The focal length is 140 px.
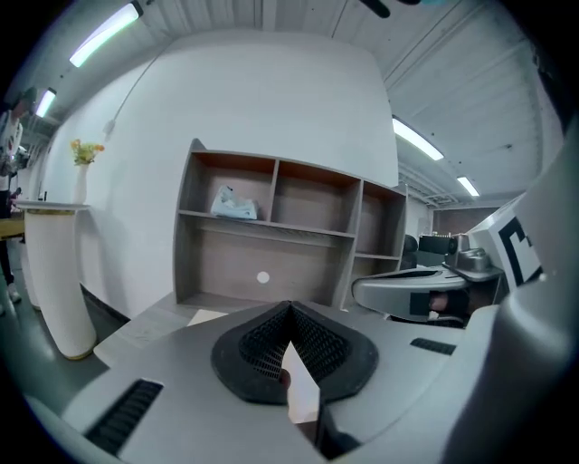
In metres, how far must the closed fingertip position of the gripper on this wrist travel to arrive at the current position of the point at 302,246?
0.46

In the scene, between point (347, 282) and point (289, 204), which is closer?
point (347, 282)

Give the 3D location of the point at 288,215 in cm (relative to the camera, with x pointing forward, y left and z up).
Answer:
(55.6, 0.1, 7.3)

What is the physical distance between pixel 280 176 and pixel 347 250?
0.40 m

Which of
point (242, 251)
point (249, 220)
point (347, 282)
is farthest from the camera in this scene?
point (242, 251)

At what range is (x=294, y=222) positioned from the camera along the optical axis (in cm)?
56.1

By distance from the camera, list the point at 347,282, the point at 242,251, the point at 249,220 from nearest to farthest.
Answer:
the point at 249,220, the point at 347,282, the point at 242,251

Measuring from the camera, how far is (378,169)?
0.60 meters

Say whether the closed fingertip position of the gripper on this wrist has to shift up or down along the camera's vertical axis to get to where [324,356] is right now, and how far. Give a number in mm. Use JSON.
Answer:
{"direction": "down", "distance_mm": 18}

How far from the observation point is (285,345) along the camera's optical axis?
9.4 centimetres

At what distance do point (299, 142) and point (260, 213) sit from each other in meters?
0.36

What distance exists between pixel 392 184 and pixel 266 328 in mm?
848

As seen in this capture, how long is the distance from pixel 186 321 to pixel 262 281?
320mm

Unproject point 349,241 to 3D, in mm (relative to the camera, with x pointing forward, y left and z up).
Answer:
(478, -226, -32)

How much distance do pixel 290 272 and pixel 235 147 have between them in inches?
23.33

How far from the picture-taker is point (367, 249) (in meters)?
0.60

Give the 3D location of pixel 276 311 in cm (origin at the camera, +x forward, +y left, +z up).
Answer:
(9.3, 0.9, -5.8)

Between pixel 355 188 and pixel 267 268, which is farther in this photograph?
pixel 267 268

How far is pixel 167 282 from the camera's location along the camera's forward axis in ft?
1.63

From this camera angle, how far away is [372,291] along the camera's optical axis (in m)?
0.11

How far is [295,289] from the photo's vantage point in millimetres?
573

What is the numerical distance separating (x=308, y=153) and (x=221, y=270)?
0.63 metres

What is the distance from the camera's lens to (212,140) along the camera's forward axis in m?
0.50

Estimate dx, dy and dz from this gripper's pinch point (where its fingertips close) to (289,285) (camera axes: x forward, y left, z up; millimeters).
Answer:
(459, 1, -177)

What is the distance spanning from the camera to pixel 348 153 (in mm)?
573

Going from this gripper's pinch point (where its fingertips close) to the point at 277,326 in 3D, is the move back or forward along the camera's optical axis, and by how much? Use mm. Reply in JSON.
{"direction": "back", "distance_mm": 24}

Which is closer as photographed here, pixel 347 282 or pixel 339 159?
pixel 347 282
